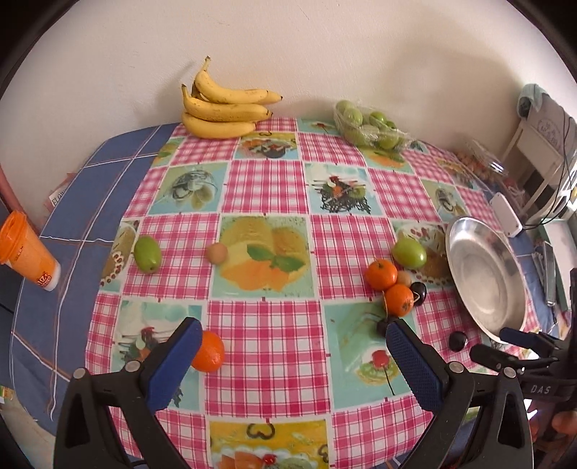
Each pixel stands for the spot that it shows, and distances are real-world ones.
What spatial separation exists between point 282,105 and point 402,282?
0.479 meters

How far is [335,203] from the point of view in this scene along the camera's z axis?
0.330m

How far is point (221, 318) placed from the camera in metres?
0.224

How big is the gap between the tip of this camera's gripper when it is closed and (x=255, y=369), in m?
0.112

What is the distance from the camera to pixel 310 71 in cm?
38.8

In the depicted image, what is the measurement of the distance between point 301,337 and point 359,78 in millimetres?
573

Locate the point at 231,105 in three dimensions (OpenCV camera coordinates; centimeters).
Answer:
(-12.5, -30.6, 36.8)

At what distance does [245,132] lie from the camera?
0.404 meters

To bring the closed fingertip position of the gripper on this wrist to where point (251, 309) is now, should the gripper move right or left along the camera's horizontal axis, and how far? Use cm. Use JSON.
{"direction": "left", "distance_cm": 4.4}

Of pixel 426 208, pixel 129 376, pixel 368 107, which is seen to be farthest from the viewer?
pixel 368 107

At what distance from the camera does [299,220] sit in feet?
0.998

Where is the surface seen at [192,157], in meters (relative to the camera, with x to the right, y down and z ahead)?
(-0.193, -0.187, 0.366)

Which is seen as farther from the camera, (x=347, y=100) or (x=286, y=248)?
(x=347, y=100)

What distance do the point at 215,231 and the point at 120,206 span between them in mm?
202

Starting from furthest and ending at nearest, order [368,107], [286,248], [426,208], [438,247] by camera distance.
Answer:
[368,107], [426,208], [438,247], [286,248]

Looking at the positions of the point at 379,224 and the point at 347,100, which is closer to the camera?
the point at 379,224

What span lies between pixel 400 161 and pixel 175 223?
18.00 inches

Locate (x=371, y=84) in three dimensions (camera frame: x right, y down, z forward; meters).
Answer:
(0.198, -0.426, 0.412)

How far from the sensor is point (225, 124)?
388 millimetres

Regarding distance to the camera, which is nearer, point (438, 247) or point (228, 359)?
point (228, 359)

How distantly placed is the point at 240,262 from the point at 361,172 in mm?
276

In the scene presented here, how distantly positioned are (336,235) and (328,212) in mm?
43

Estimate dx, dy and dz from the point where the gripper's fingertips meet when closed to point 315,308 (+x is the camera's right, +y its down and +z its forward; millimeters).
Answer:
(26, 25, 110)

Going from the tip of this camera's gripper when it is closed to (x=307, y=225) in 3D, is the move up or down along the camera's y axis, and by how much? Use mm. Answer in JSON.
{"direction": "up", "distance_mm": 74}

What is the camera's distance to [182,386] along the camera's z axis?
6.97 inches

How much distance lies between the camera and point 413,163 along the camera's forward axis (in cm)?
42.5

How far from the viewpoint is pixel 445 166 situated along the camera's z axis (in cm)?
46.1
